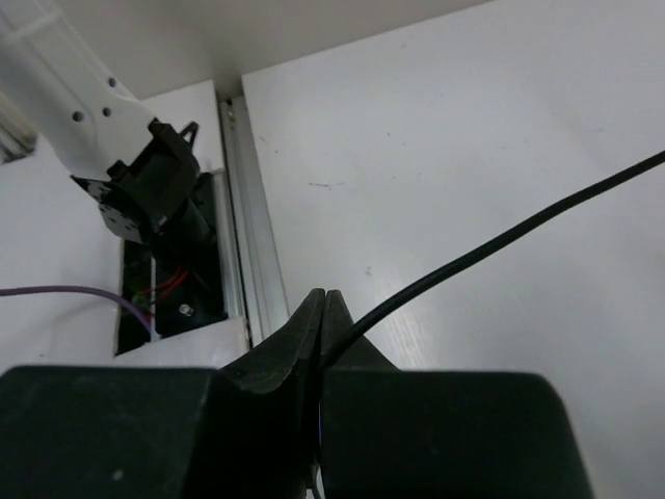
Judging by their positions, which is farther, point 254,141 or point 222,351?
point 254,141

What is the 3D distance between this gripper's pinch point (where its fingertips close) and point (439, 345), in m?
0.223

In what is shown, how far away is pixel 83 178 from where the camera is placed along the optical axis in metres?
0.308

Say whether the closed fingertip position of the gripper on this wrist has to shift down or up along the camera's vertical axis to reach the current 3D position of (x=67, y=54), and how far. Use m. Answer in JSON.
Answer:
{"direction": "up", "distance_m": 0.139}

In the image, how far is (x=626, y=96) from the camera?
467 mm

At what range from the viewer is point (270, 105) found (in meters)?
0.559

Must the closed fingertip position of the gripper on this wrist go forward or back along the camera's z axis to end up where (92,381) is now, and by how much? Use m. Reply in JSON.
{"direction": "back", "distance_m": 0.116}

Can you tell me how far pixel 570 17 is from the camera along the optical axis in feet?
1.854

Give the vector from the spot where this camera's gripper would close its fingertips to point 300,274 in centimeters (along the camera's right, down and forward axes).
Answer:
(-3.4, 0.9, 25.4)

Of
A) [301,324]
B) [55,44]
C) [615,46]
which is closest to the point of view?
[301,324]

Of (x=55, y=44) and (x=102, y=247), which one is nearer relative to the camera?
(x=55, y=44)

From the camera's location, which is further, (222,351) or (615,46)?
(615,46)

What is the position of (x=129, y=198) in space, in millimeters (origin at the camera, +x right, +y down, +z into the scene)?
(-162, -37, 309)

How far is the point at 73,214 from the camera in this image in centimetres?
49.9

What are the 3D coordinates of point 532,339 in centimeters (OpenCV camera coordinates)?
(15.7, 7.7, 33.4)

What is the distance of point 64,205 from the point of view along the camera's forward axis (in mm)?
510

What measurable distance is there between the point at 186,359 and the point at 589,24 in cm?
65.3

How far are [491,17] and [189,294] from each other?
0.567 metres

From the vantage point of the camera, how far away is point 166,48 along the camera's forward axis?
0.552 meters

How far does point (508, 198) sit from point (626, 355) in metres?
0.175

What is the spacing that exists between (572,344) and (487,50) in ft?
1.359

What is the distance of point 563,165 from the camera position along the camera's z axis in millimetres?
426

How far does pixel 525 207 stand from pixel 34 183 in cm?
61.4

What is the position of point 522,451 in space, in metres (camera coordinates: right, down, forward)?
(0.013, 0.015, 0.029)

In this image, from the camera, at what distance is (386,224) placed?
1.381ft

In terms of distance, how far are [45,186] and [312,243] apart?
390 millimetres

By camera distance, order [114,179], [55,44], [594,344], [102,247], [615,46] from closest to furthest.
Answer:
[55,44] → [114,179] → [594,344] → [102,247] → [615,46]
